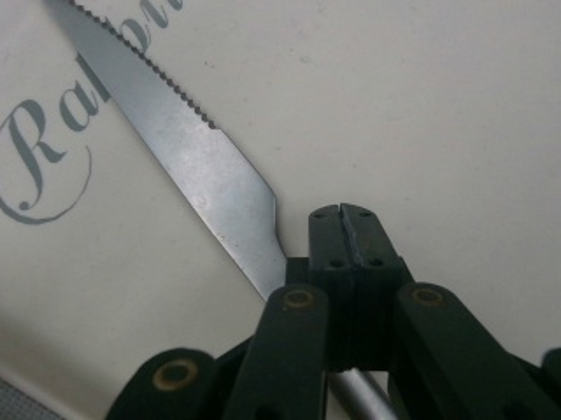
Input: Does the camera see the spot at (160,319) from a shorter distance than the spot at (425,303)?
Output: no
Input: The spot at (344,39) — depth?
Output: around 4.8 inches
Input: depth of the spot at (32,314)
Output: around 4.3 inches
